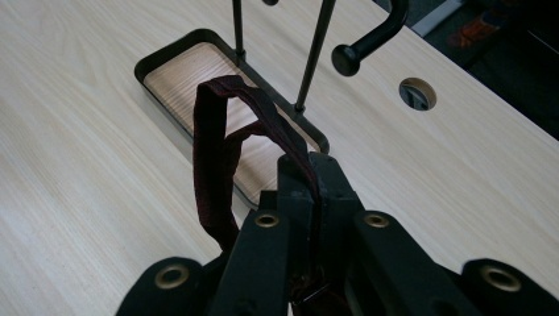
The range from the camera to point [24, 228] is 25.0 centimeters.
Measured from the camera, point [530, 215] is 30.9 centimeters away.
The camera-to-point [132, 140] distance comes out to 29.0 centimeters.
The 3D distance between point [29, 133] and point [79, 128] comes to 4.6 centimeters.
